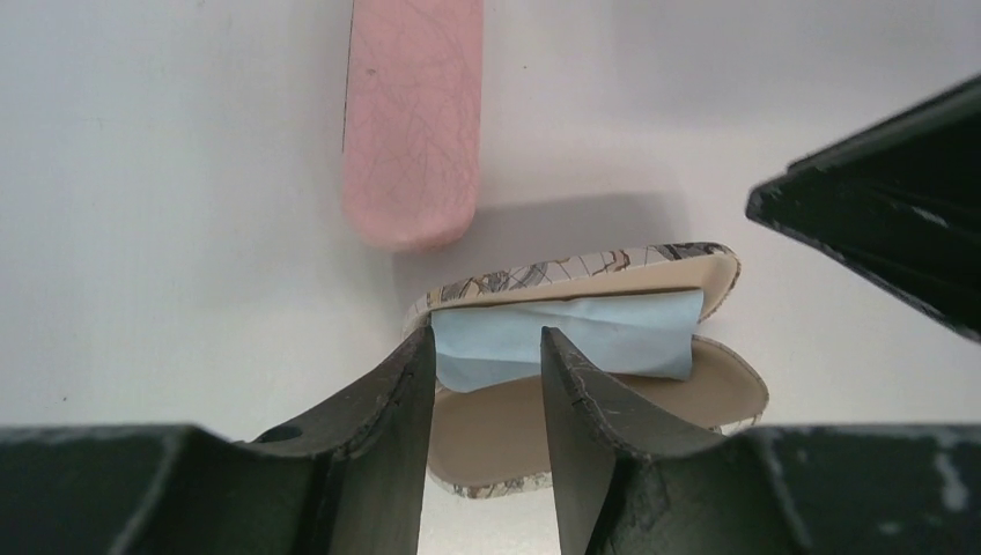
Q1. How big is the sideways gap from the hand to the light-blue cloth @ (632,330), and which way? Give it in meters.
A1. right by 0.070

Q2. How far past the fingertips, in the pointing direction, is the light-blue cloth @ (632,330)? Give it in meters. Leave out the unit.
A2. 0.055

